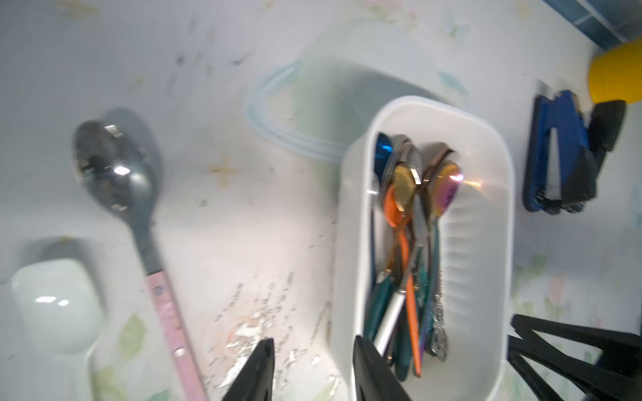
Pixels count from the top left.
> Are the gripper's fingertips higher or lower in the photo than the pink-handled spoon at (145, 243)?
Lower
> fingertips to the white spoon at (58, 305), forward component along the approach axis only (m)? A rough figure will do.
Around 0.04 meters
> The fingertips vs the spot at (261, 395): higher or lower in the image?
Higher
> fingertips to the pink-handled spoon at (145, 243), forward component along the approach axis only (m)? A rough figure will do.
Around 0.08 meters
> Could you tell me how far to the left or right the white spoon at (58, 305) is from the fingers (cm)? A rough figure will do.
16 centimeters to the left
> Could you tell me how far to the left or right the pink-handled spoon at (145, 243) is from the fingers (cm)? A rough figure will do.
12 centimeters to the left
